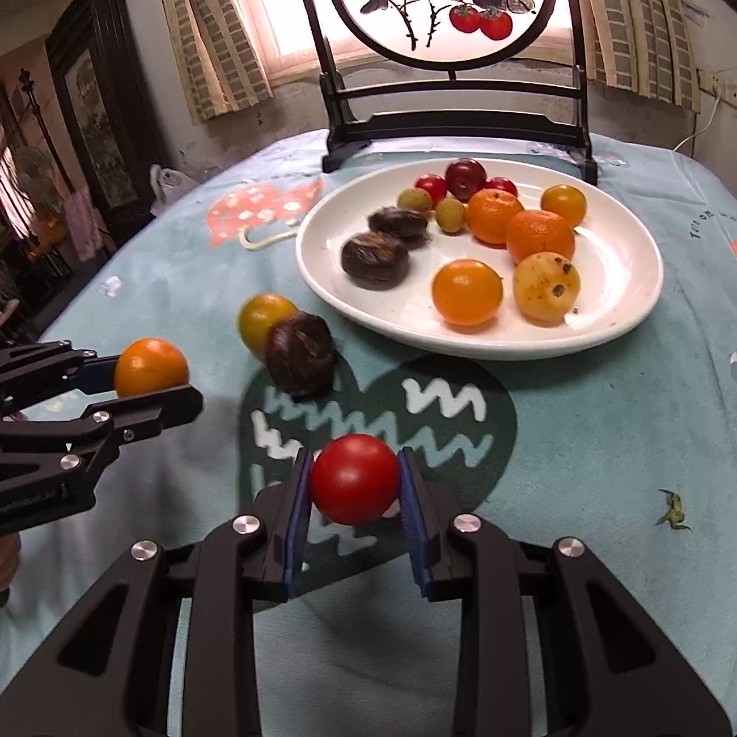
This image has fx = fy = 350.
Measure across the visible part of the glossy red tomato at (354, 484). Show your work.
Physical size ≈ 3.0 cm
Opposite edges: (354, 433), (354, 525)
Size in the image = 525 - 433 = 92 px
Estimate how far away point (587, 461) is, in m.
0.125
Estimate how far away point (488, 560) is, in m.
0.062
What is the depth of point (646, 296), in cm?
13.8
